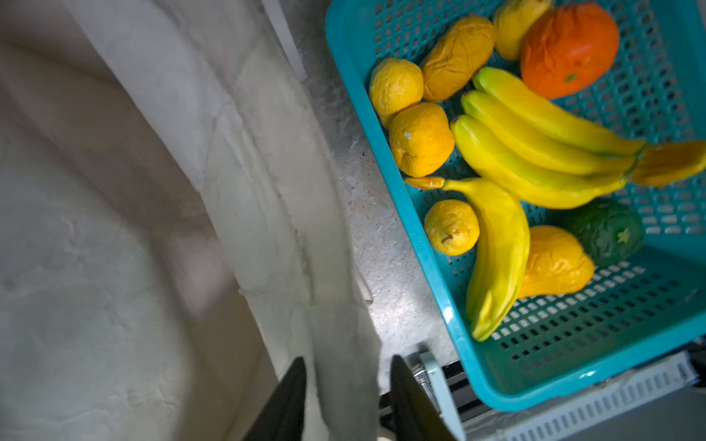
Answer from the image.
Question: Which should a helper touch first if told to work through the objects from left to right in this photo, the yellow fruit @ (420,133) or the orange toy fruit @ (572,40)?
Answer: the yellow fruit

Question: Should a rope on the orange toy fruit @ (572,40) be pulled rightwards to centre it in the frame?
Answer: no

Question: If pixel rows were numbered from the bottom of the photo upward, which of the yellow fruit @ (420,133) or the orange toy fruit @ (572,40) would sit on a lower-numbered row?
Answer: the yellow fruit

